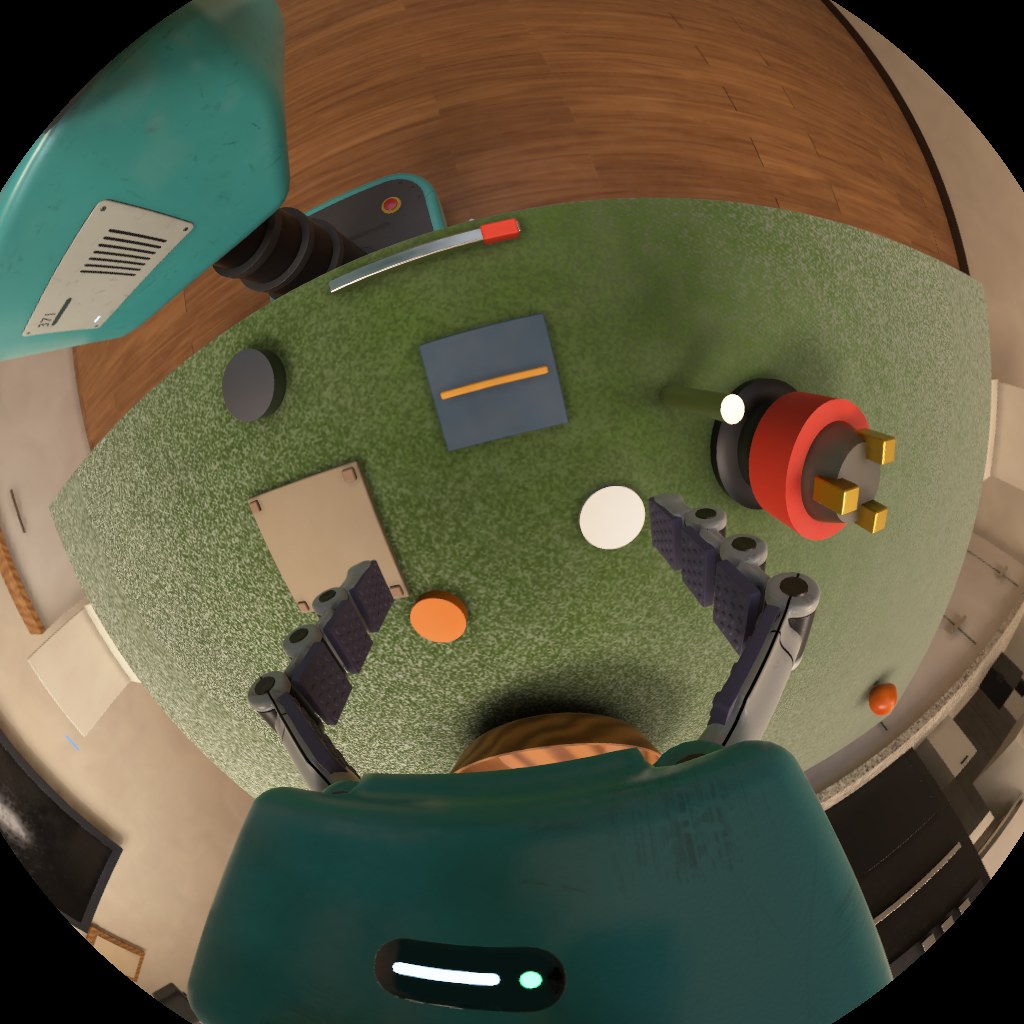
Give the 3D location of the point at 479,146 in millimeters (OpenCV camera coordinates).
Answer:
(-98, -1102, 698)

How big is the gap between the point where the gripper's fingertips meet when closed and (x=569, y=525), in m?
0.179

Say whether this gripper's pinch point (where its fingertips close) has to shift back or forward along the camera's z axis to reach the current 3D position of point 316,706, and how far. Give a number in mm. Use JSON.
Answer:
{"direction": "back", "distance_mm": 62}

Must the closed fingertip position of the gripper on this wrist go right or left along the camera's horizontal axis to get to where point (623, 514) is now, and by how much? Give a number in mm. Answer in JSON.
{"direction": "right", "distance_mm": 97}

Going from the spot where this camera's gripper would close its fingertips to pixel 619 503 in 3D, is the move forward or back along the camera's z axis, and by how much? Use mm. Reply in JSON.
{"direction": "forward", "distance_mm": 158}

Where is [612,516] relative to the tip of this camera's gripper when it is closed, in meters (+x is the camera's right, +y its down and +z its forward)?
(0.087, -0.013, 0.162)

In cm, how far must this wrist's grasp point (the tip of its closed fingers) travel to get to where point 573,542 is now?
18.6

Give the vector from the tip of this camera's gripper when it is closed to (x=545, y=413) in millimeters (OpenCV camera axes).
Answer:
(25, -94, 128)

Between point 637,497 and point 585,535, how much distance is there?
57mm

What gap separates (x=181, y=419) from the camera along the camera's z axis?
0.273 metres

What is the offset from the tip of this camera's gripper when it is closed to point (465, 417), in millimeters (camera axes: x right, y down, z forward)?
(-37, -91, 129)

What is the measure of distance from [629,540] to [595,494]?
0.187ft

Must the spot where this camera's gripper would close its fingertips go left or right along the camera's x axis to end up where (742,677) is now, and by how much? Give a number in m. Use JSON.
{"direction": "right", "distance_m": 0.043}

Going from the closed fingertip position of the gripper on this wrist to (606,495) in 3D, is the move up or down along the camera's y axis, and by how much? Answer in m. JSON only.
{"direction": "up", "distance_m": 0.031}

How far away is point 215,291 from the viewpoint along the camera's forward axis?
0.817m

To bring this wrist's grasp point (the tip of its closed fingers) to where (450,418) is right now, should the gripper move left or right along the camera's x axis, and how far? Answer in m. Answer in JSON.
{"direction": "left", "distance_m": 0.049}

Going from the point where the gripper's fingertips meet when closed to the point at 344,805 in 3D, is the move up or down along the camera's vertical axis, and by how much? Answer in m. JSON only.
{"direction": "down", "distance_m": 0.024}

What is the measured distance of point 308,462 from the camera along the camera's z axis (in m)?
0.296

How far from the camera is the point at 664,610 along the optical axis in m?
0.358

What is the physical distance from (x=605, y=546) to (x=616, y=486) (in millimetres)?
57
